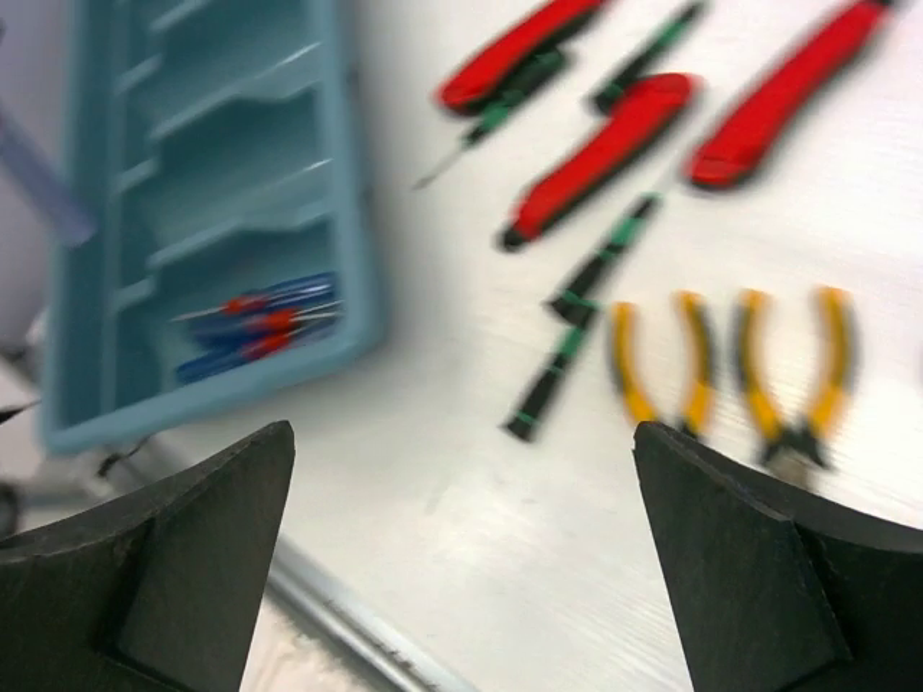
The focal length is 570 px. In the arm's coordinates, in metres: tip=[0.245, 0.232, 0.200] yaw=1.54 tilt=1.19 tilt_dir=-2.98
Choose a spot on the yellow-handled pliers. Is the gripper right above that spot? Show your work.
Yellow-handled pliers: pixel (700, 395)
Spot straight below the gripper: (616, 486)
Offset right in the image ≈ 0.053 m
Offset up in the image ≈ 0.047 m
Image right, in the arm's axes = (cos(yaw), sin(yaw)) = (cos(1.54), sin(1.54)) = (0.031, 1.000)
Image up, in the arm's axes = (-sin(yaw), cos(yaw)) = (-1.000, 0.031)
Move = offset right × image right + offset up × image up = 0.053 × (0.031, 1.000) + 0.047 × (-1.000, 0.031) = (-0.045, 0.054) m
Goal = tip + move = (0.245, 0.232) + (-0.045, 0.054) = (0.200, 0.286) m
Length of the move = √((-0.045)² + 0.054²) = 0.070 m
Lined up (within 0.02 m)? 0.070 ≥ 0.02, so no
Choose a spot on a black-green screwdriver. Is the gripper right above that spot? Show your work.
Black-green screwdriver: pixel (537, 72)
Spot straight below the gripper: (616, 486)
Offset right in the image ≈ -0.027 m
Offset up in the image ≈ 0.292 m
Image right, in the arm's axes = (cos(yaw), sin(yaw)) = (cos(1.54), sin(1.54)) = (0.031, 1.000)
Image up, in the arm's axes = (-sin(yaw), cos(yaw)) = (-1.000, 0.031)
Move = offset right × image right + offset up × image up = -0.027 × (0.031, 1.000) + 0.292 × (-1.000, 0.031) = (-0.293, -0.018) m
Goal = tip + move = (0.245, 0.232) + (-0.293, -0.018) = (-0.048, 0.214) m
Length of the move = √((-0.293)² + (-0.018)²) = 0.294 m
Lined up (within 0.02 m)? 0.294 ≥ 0.02, so no
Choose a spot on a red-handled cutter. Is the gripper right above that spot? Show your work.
Red-handled cutter: pixel (739, 144)
Spot straight below the gripper: (616, 486)
Offset right in the image ≈ 0.093 m
Offset up in the image ≈ 0.190 m
Image right, in the arm's axes = (cos(yaw), sin(yaw)) = (cos(1.54), sin(1.54)) = (0.031, 1.000)
Image up, in the arm's axes = (-sin(yaw), cos(yaw)) = (-1.000, 0.031)
Move = offset right × image right + offset up × image up = 0.093 × (0.031, 1.000) + 0.190 × (-1.000, 0.031) = (-0.187, 0.099) m
Goal = tip + move = (0.245, 0.232) + (-0.187, 0.099) = (0.058, 0.331) m
Length of the move = √((-0.187)² + 0.099²) = 0.212 m
Lined up (within 0.02 m)? 0.212 ≥ 0.02, so no
